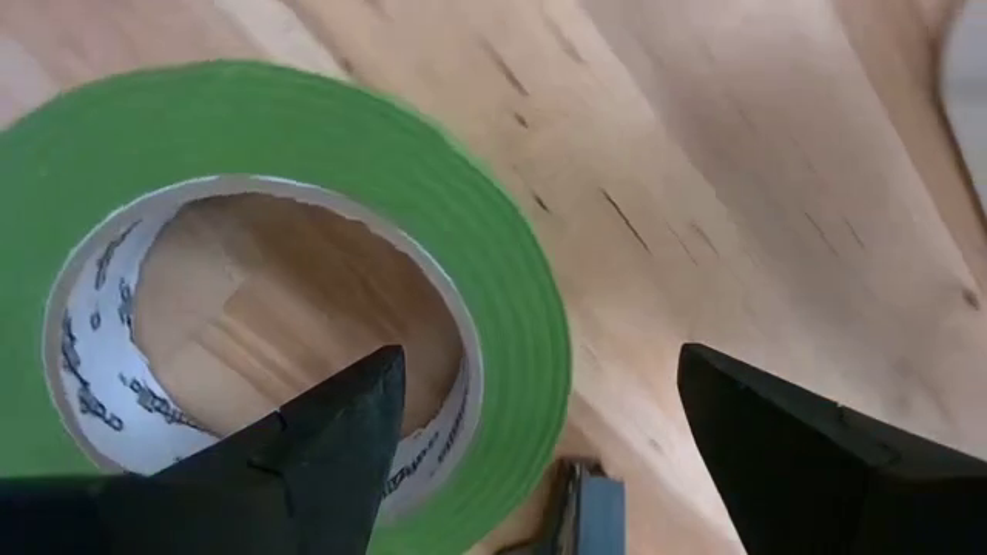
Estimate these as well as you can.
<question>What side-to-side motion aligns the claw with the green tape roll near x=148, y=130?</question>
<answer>76 mm left</answer>
